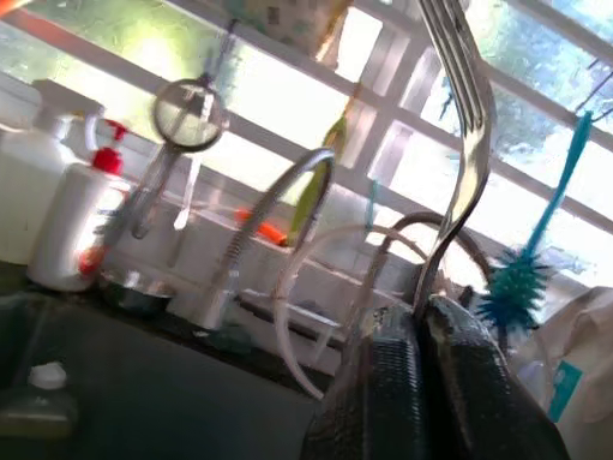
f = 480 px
Give three numbers, x, y, z, in centimetres: the position of the plastic bottle relative to the camera, with axes x right, y up, z backward. (-32.7, 3.4, -49.9)
